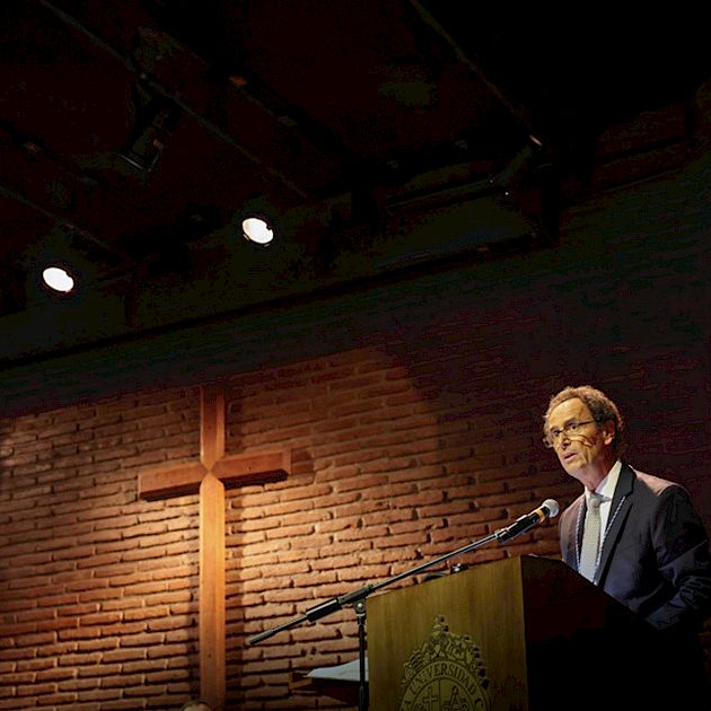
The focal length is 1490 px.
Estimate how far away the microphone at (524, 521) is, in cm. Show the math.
Edge pixels: (496, 541), (558, 502)
Actual size across the line of sight ≈ 19.9 cm
Apparent size = √((558 - 496)² + (541 - 502)²) = 73 px
Distance from the camera = focal length × actual size / apparent size = 1490 × 19.9 / 73 = 406.2 cm
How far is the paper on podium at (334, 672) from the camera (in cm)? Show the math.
Edge pixels: (305, 676), (360, 664)
Actual size across the line of sight ≈ 22.1 cm
Apparent size = √((360 - 305)² + (676 - 664)²) = 56 px
Distance from the camera = focal length × actual size / apparent size = 1490 × 22.1 / 56 = 588.0 cm
